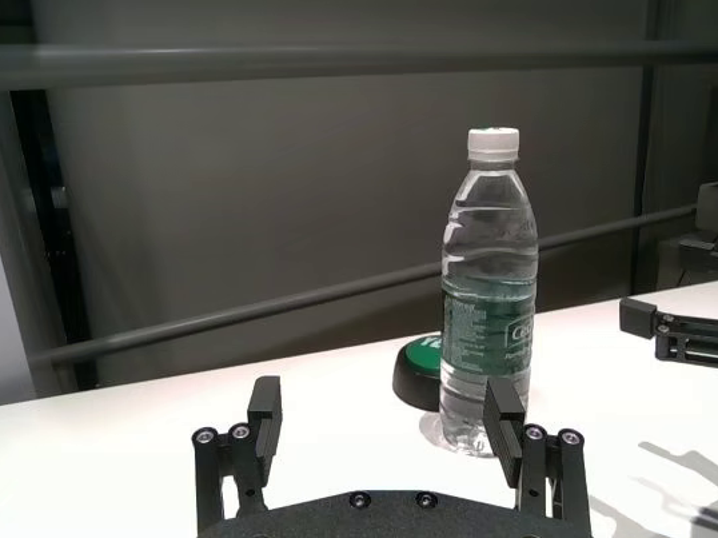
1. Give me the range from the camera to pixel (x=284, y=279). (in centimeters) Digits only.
96.1
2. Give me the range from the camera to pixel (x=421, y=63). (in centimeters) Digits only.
75.8
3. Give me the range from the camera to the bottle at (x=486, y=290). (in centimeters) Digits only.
33.3
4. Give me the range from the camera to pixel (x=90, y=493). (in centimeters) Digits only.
35.5
